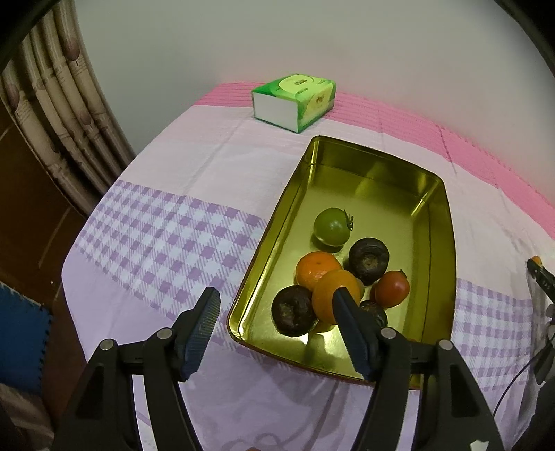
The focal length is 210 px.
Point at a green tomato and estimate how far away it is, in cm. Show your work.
Pixel: (332, 224)
Endpoints: (325, 244), (340, 209)
Span in the image = √((340 - 325)² + (244 - 209)²) = 38 px
True span ≈ 3.6 cm
Distance from the camera = focal length · true span / span in the image = 210 · 3.6 / 38 = 19.9 cm
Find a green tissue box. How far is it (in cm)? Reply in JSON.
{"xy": [291, 102], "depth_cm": 27.5}
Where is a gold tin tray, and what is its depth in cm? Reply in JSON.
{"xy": [398, 202], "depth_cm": 23.8}
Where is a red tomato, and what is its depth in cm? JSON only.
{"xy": [394, 287], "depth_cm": 16.0}
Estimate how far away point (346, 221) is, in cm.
19.2
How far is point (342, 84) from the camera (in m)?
0.386
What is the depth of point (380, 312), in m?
0.157
